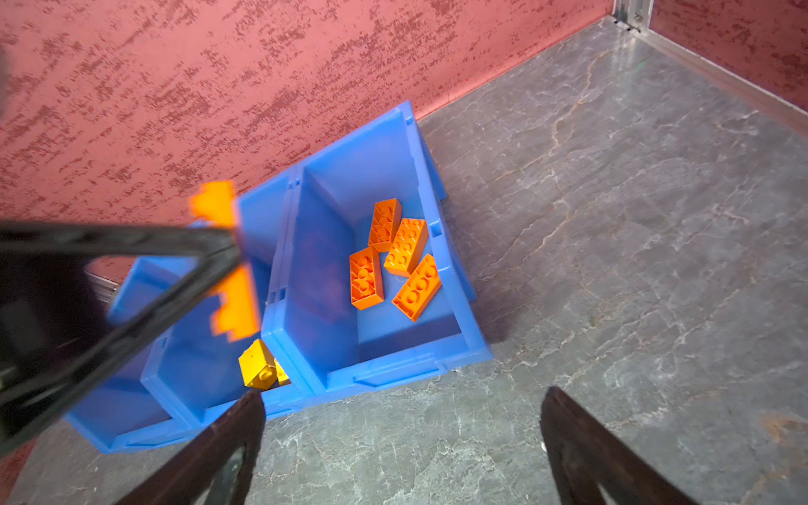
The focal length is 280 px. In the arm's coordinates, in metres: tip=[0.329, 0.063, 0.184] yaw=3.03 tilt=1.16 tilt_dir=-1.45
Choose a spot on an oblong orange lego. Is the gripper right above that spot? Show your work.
Oblong orange lego: pixel (236, 301)
Spot straight below the gripper: (501, 441)
Offset right in the picture ≈ -0.063 m
Offset up in the picture ≈ 0.039 m
Picture right, in the arm's axes = (cos(yaw), sin(yaw)) = (cos(3.03), sin(3.03)) = (-0.994, 0.111)
Picture up, in the arm's axes = (-sin(yaw), cos(yaw)) = (-0.111, -0.994)
Move = offset right * picture right + offset up * picture up = -0.063 * (-0.994, 0.111) + 0.039 * (-0.111, -0.994) = (0.058, -0.046) m
Goal = tip + move = (0.329, 0.063) + (0.058, -0.046) = (0.387, 0.017) m
Length of the move = sqrt(0.058^2 + (-0.046)^2) = 0.074 m
Lined up (within 0.02 m)? 0.074 >= 0.02, so no
